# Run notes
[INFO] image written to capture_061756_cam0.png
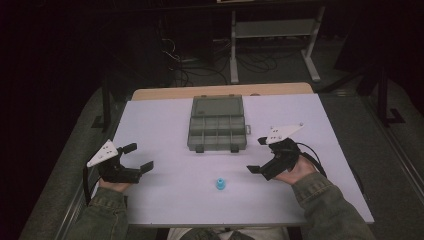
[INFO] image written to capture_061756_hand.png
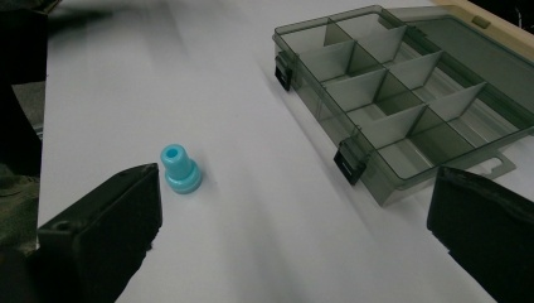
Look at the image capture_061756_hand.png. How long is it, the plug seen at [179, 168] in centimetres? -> approx. 4.0 centimetres
